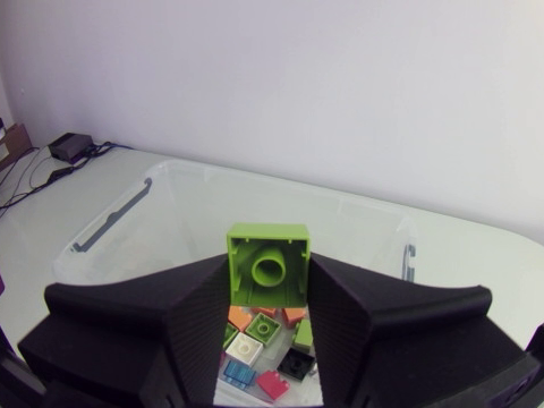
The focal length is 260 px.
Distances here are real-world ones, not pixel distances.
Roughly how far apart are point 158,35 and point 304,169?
45.5cm

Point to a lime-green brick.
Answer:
[268, 261]

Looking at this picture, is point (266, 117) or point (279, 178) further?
point (279, 178)

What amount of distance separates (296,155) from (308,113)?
9.7 cm

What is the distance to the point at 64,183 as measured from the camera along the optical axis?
60.1cm

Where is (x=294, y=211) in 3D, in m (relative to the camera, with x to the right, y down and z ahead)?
(0.021, 0.007, 0.244)

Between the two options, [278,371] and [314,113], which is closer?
[278,371]

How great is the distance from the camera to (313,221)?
24.0 cm

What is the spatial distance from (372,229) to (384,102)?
10.75 inches

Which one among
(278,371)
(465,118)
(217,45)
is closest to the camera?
(278,371)

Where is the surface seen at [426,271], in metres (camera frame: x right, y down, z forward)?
(0.245, 0.110, 0.348)

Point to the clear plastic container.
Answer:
(136, 210)

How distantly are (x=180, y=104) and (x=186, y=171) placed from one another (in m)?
0.36

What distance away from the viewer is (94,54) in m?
0.55

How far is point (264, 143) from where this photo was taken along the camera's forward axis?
1.745 feet

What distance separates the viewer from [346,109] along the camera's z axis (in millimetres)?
418

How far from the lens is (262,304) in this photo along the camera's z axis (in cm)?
10.3

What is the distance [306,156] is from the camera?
51.3cm

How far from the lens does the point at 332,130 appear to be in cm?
45.6
